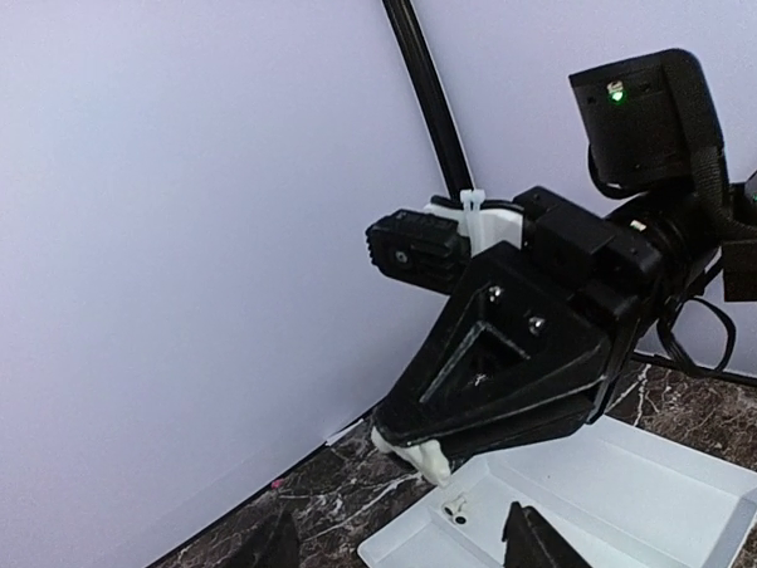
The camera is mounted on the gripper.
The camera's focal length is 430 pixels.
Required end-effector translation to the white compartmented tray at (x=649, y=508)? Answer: right: 22.5 centimeters / down: 20.3 centimeters / forward: 14.5 centimeters
